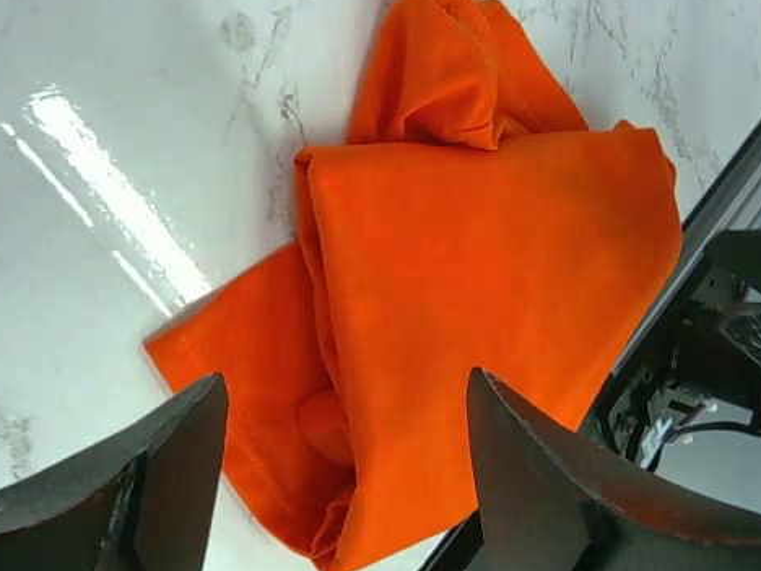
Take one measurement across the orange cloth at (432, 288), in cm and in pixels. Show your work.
Real span ≈ 23.8 cm
Opposite edges: (262, 521), (569, 101)
Apparent span = √((569 - 262)² + (521 - 101)²) = 520 px
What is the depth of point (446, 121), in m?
0.240
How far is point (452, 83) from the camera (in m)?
0.230
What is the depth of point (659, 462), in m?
0.518
